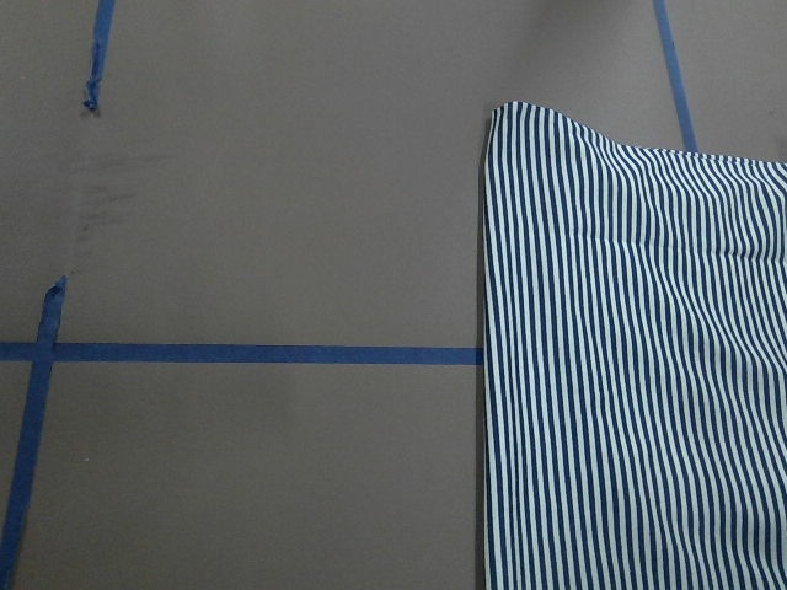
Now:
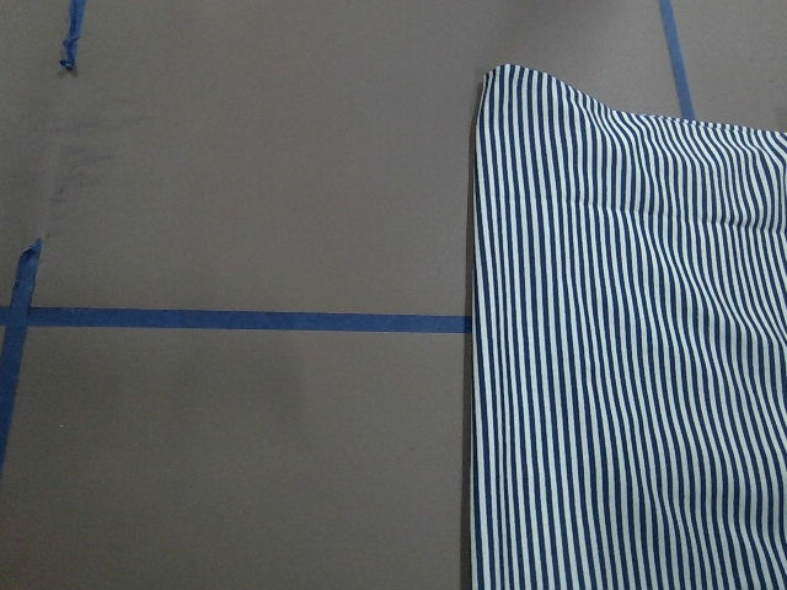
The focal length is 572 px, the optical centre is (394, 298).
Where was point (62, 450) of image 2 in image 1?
[86, 483]
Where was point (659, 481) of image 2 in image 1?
[669, 510]
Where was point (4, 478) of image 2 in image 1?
[30, 511]
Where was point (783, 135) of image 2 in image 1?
[784, 166]
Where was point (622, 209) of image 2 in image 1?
[629, 242]
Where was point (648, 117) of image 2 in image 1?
[652, 150]
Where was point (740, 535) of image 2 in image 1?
[750, 564]
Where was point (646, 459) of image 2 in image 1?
[655, 488]
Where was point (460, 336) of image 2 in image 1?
[472, 368]
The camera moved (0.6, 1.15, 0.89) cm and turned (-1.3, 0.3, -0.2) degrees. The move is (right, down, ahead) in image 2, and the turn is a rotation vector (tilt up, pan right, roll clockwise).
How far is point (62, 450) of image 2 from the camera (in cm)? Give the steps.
In image 1: (86, 483)
Lens distortion: small
With the camera's turn undone = (86, 483) rotated by (1.3, -0.3, 0.2) degrees = (84, 468)
Shift in x = 84 - 62 = 22 px
Pixels from centre = 84 - 394 = -310 px
Depth = (focal length · move right - pixels from centre · move ahead) / shift = (572 · 0.6 - (-310) · 0.89) / 22 = (343.2 - (-275.9)) / 22 = 619.1 / 22 = 28.1 cm
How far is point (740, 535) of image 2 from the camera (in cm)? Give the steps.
In image 1: (750, 564)
Lens distortion: small
With the camera's turn undone = (750, 564) rotated by (1.3, -0.3, 0.2) degrees = (741, 549)
Shift in y = 549 - 535 = 14 px
Pixels from centre = 549 - 298 = 251 px
Depth = (focal length · move down - pixels from centre · move ahead) / shift = (572 · 1.15 - 251 · 0.89) / 14 = (657.8 - 223.39) / 14 = 434.41 / 14 = 31.0 cm
